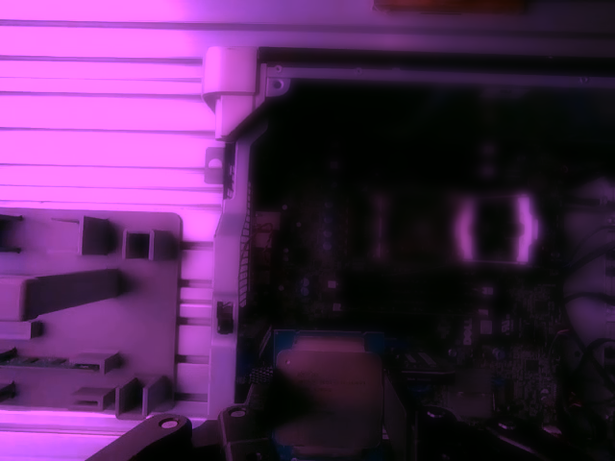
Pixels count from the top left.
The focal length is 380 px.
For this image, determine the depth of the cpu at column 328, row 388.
0.151 metres.

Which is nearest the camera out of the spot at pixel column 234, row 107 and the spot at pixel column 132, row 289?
The spot at pixel column 234, row 107.

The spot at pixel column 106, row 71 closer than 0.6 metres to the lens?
Yes.

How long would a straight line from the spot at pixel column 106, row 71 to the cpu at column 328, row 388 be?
0.421 metres.

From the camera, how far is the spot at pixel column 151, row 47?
0.412 metres.

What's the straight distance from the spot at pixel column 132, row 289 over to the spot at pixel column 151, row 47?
0.262 metres.

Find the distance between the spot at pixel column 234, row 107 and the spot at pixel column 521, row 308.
0.329 metres.

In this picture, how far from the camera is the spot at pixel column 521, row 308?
0.374 metres.

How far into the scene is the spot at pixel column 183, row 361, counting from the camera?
0.400 metres.

